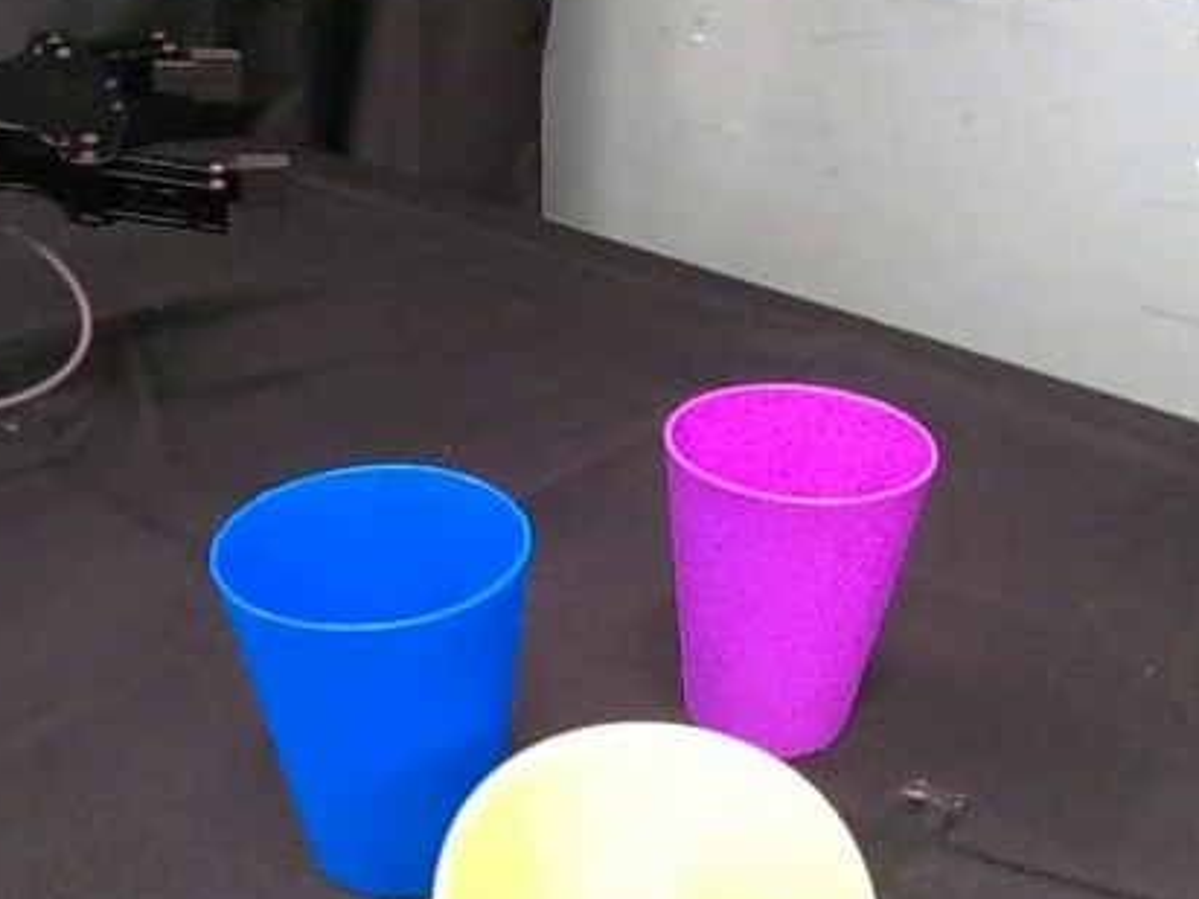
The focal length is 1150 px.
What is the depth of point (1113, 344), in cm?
73.5
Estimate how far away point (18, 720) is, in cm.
30.8
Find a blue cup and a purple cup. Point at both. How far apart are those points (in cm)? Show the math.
Blue cup: at (368, 577), depth: about 26.4 cm
Purple cup: at (781, 577), depth: about 25.6 cm
Gap across the image: about 9.3 cm
Depth gap = 26.4 - 25.6 = 0.8 cm
Distance = sqrt(gap across the image^2 + depth gap^2) = sqrt(9.3^2 + 0.8^2) = 9.3 cm
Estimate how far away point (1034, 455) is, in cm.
43.9
